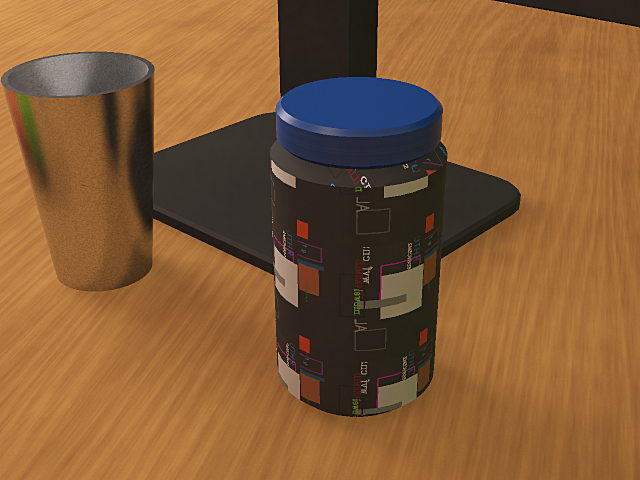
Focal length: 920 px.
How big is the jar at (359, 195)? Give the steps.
Actual size ≈ 13.6 cm
Endpoints: (359, 77), (359, 416)
Size in pixels = 416 - 77 = 339 px
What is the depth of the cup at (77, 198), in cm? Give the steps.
Actual size ≈ 12.1 cm
Endpoints: (77, 289), (78, 52)
Size in pixels = sqrt((78 - 77)^2 + (289 - 52)^2) = 237 px
Distance from the camera = focal length * actual size / size in pixels = 920 * 12.1 / 237 = 47.0 cm
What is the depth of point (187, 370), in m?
0.41
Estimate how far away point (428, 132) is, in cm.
33.0
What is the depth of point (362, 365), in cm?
36.1
